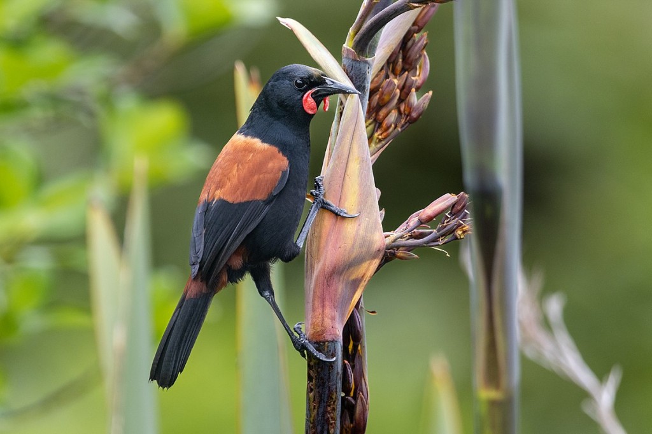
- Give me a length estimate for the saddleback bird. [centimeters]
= 24.3
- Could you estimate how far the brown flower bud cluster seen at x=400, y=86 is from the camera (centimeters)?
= 74.1
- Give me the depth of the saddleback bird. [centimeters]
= 80.8
